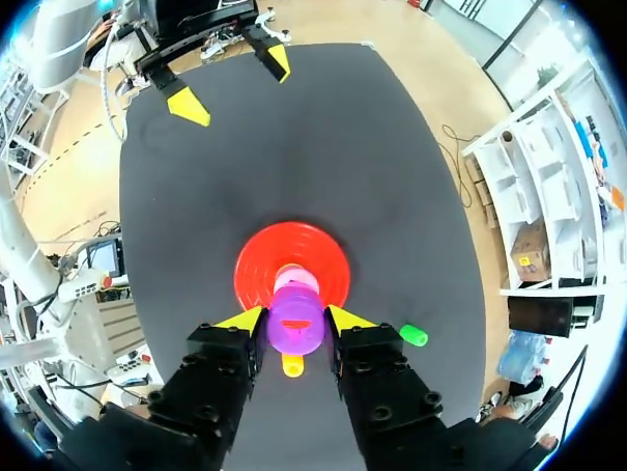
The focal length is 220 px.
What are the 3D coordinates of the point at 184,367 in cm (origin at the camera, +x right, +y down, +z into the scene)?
(-4.8, 5.1, 6.1)

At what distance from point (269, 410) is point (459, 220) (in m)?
0.52

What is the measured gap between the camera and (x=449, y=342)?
1.149 ft

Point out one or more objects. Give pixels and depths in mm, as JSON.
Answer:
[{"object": "purple cylinder", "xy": [297, 317], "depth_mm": 91}]

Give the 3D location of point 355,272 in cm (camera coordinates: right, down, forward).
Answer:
(6.8, 5.9, 34.3)

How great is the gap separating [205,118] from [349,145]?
28.4cm

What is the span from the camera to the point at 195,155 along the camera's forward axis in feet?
1.10

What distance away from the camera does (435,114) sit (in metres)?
1.32

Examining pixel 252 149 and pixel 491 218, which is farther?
pixel 491 218

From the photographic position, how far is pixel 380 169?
0.37 metres

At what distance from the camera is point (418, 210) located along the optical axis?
1.221 feet

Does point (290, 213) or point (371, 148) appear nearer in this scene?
point (290, 213)

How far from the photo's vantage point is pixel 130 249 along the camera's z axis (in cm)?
29.8

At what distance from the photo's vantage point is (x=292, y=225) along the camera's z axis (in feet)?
1.04

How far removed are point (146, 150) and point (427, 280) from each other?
0.60m

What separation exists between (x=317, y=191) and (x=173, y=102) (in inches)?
10.22

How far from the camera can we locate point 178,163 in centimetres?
32.9

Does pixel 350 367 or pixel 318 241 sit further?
pixel 318 241
